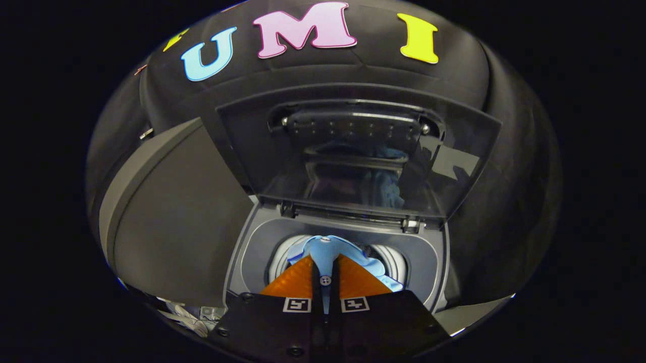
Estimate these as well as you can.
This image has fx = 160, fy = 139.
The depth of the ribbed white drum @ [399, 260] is 12.6 inches.
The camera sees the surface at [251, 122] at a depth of 7.9 inches.
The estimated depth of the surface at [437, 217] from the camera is 10.6 inches.
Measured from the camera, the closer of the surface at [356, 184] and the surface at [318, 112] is the surface at [318, 112].
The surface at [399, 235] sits 11.6 inches from the camera.
